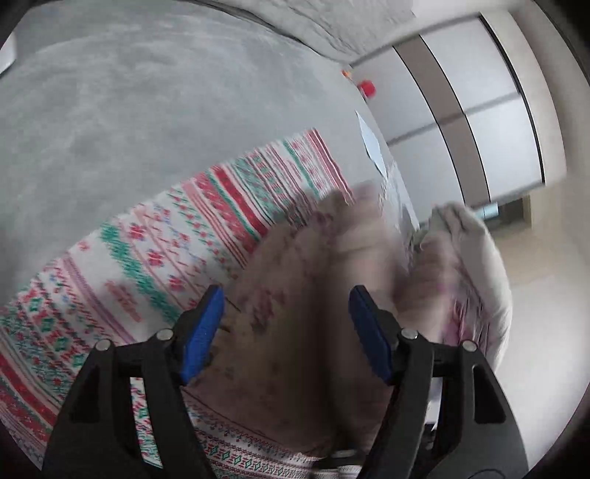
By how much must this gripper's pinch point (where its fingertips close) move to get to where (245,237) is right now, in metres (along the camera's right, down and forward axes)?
(-0.045, -0.031, 0.123)

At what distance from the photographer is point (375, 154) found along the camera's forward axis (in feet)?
2.640

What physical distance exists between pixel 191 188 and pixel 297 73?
48.7 centimetres

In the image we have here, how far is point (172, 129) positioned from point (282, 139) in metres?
0.196

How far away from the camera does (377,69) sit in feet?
4.974

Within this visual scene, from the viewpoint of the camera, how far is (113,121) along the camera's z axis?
16.0cm

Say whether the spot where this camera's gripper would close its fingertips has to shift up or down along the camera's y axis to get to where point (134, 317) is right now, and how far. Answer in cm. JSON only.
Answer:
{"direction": "down", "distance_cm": 3.2}

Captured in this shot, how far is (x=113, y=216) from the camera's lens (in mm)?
152

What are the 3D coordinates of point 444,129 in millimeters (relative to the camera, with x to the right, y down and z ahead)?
(1433, -935, 1518)

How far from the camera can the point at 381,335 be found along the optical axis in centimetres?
7.8

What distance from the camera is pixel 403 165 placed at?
189.4 cm

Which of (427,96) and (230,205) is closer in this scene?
(230,205)

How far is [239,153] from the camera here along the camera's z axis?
28.5 cm

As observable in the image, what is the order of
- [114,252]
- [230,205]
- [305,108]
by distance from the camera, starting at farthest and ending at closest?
[305,108] → [230,205] → [114,252]

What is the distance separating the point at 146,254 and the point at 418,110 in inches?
87.11

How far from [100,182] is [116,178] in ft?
0.056

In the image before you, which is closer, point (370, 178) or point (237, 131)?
point (237, 131)

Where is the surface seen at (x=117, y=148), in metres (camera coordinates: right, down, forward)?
(-0.162, -0.082, 0.163)

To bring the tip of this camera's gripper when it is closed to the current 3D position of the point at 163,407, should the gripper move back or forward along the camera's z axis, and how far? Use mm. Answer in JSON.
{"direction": "back", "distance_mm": 88}

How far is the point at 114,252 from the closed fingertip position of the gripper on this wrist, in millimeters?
141

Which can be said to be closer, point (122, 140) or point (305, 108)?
point (122, 140)

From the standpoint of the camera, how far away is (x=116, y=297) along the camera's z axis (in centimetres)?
13.7

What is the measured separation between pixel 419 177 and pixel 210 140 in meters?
2.165

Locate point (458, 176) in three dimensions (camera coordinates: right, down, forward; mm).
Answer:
(1643, -541, 1647)

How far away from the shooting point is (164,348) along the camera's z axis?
2.60 inches

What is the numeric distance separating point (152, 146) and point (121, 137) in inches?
1.45

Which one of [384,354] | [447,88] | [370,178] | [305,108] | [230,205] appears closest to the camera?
[384,354]
